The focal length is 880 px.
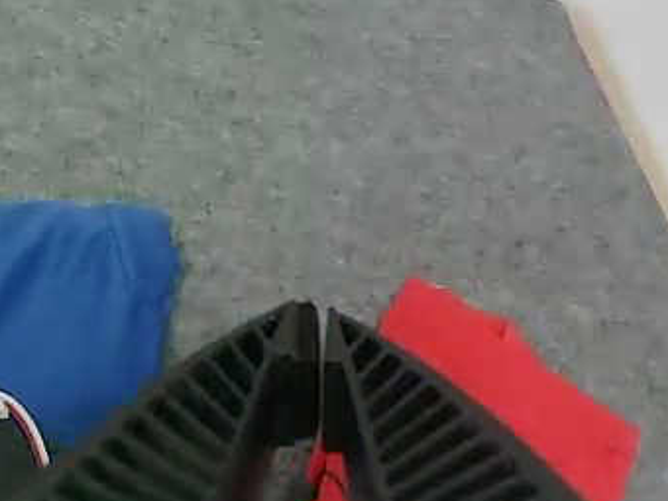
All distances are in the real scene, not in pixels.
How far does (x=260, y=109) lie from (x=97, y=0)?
0.11m

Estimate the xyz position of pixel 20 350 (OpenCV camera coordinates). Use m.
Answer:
(-0.129, 0.041, 0.378)

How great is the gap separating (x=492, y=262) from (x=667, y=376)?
123mm

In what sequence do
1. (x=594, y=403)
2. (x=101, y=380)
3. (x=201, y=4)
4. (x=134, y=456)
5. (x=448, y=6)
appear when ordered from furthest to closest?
(x=448, y=6) > (x=201, y=4) > (x=594, y=403) > (x=101, y=380) > (x=134, y=456)

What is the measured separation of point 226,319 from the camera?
423 millimetres

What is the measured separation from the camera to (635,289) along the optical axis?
0.54 meters

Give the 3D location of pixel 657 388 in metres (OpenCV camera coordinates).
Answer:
(0.185, 0.079, 0.507)

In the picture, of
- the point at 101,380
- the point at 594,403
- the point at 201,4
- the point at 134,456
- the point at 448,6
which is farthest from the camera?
the point at 448,6

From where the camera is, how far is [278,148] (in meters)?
0.49

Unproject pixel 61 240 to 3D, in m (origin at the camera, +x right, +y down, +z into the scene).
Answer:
(-0.122, -0.005, 0.407)

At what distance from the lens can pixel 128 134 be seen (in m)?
0.46

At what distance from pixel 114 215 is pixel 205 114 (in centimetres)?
9.2

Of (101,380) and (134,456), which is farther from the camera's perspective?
(101,380)

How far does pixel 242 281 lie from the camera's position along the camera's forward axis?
436 millimetres

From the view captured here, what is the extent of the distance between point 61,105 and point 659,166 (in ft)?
1.29

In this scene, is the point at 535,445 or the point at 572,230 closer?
the point at 535,445

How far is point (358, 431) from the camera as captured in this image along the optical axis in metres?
0.11

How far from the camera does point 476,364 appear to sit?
43.1cm

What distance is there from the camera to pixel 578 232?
1.794ft

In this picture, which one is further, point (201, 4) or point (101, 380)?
point (201, 4)

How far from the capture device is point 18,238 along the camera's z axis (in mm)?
402

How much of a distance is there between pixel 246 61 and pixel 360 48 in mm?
83

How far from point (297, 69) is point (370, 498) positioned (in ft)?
1.47
